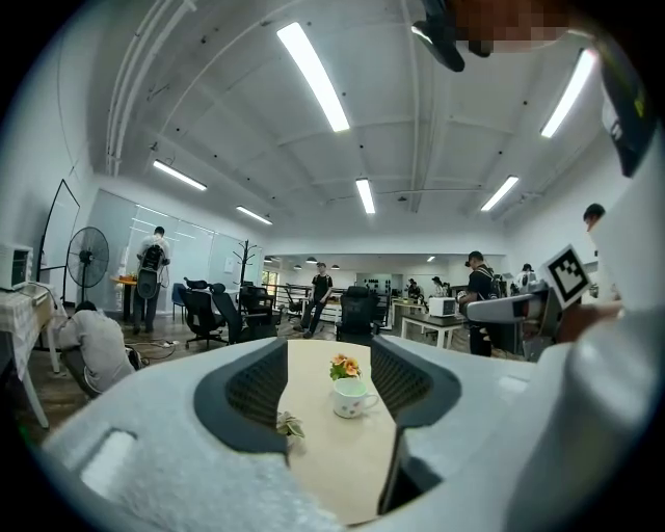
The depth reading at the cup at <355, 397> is 34 cm.
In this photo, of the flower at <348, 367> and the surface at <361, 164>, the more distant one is the surface at <361, 164>.
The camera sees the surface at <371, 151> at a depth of 259 cm.
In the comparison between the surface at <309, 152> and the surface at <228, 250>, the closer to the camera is the surface at <309, 152>.
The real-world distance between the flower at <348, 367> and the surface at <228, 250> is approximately 511 cm.
